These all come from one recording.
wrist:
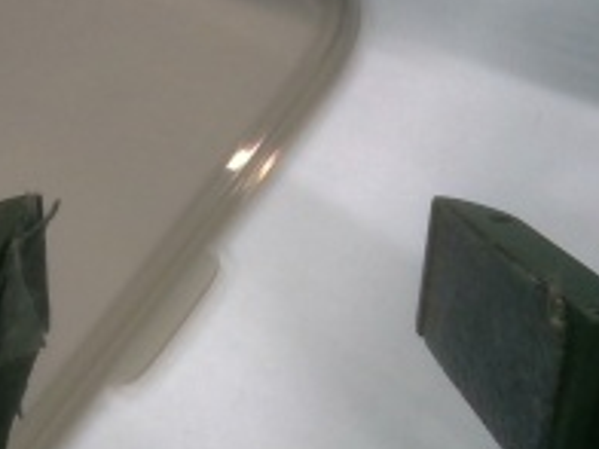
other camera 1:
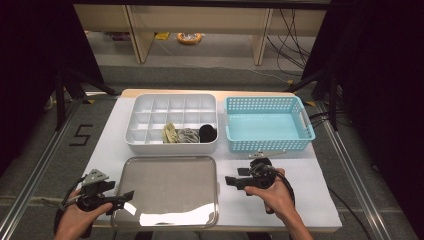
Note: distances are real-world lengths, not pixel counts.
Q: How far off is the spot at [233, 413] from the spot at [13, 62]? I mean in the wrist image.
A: Straight line: 0.158 metres.
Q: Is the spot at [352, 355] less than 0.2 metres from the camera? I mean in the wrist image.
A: Yes.
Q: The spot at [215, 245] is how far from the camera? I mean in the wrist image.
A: Maybe 0.181 metres.
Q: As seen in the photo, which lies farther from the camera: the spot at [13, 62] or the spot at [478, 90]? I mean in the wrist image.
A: The spot at [13, 62] is the more distant one.
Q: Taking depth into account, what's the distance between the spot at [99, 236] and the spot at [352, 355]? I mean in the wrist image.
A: approx 0.082 metres
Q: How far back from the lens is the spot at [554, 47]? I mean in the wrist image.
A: It's 0.184 metres away.
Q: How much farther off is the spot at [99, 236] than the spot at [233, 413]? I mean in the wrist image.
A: 0.030 metres.
